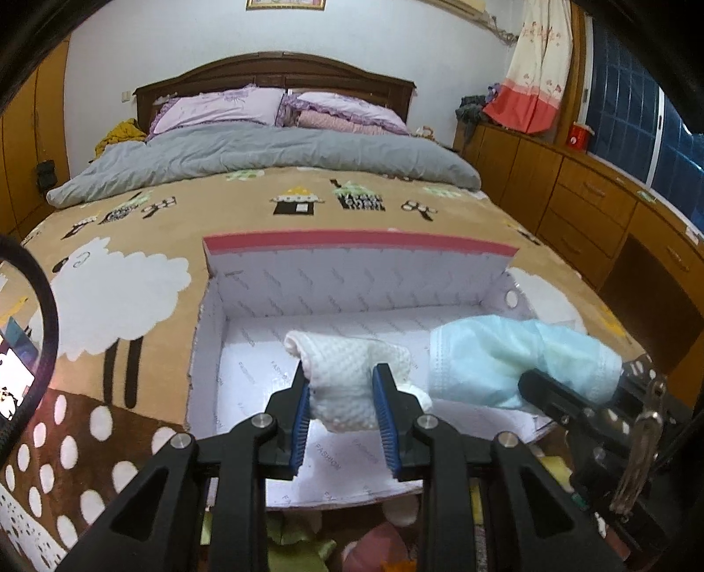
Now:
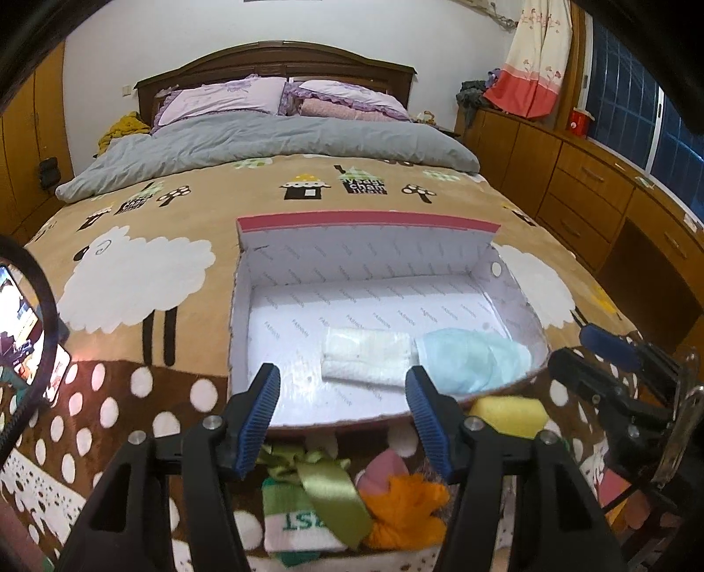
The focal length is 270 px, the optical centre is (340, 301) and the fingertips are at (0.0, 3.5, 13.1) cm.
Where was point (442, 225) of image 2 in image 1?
[451, 247]
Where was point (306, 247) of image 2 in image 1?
[289, 273]
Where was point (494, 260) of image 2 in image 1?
[510, 289]
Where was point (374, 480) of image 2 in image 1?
[364, 561]
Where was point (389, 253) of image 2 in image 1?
[389, 281]
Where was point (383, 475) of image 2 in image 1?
[376, 558]
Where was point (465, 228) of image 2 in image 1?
[479, 251]
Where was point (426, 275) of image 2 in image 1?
[430, 306]
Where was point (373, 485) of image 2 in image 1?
[363, 567]
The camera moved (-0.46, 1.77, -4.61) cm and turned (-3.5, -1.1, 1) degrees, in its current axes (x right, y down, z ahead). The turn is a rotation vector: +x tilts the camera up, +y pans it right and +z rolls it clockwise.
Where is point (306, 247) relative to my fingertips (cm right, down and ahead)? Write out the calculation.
In image 1: (289, 273)
Lens distortion: small
With the camera's turn undone = (289, 273) rotated by (3.5, 1.1, -1) degrees = (293, 257)
Parallax in x = 293 − 306 = -13 px
Pixels from centre = 293 − 340 = -47 px
Depth = (focal length × move right − pixels from centre × move ahead) / parallax = (270 × (-0.46) − (-47) × (-4.61)) / (-13) = (-124.2 − 216.67) / (-13) = -340.87 / (-13) = 26.2 cm
Right of the camera = (x − centre x) × depth / focal length = (306 − 340) × 26.2 / 270 = -3.3 cm
Down from the camera = (y − centre y) × depth / focal length = (247 − 301) × 26.2 / 270 = -5.2 cm
Offset = (right, down, depth) − fingertips = (-3.3, -5.2, 26.2) − (0.0, 3.5, 13.1) = (-3.3, -8.7, 13.1) cm
Is that point where the fingertips would close? no
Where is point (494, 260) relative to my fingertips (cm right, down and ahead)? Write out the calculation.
In image 1: (510, 289)
Lens distortion: too large to triangulate
Estimated depth ≈ 27.5 cm
Right of the camera ≈ 18.0 cm
Down from the camera ≈ -4.7 cm
Offset = (right, down, depth) − fingertips = (18.0, -4.7, 27.5) − (0.0, 3.5, 13.1) = (18.0, -8.2, 14.4) cm
Is that point where the fingertips would close? no
